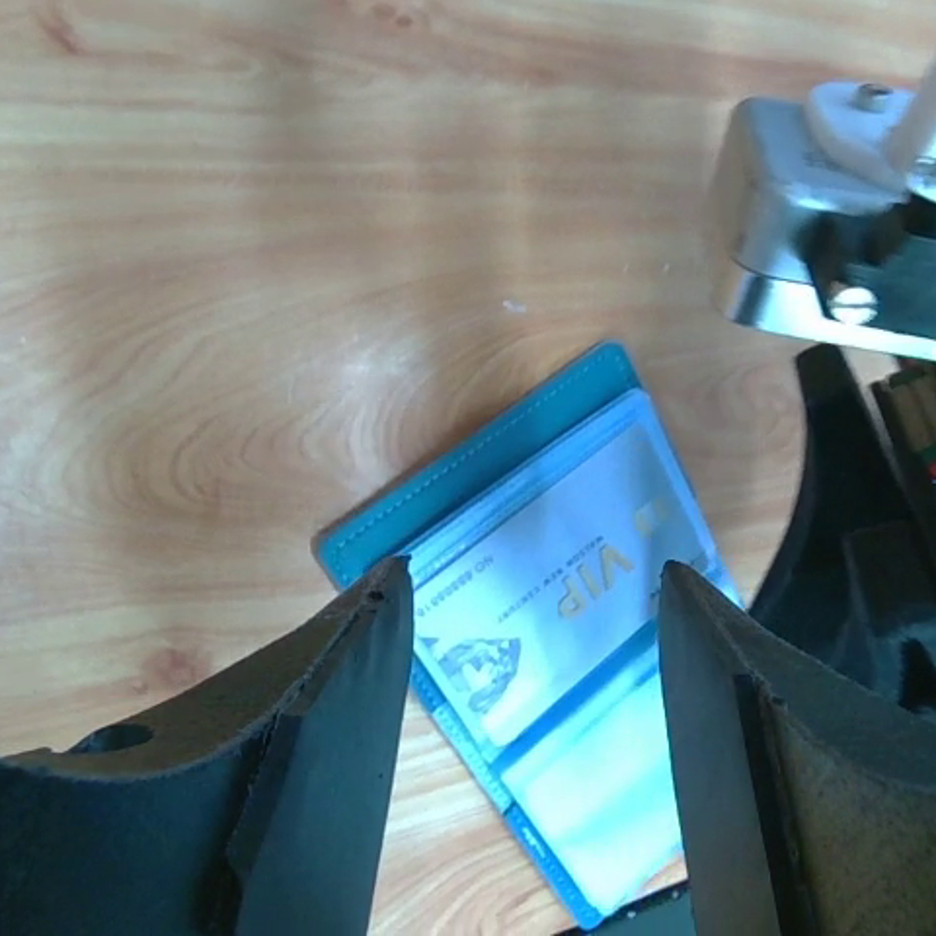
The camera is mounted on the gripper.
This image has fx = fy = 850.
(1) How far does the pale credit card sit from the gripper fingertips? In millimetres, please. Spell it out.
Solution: Eighty-seven millimetres
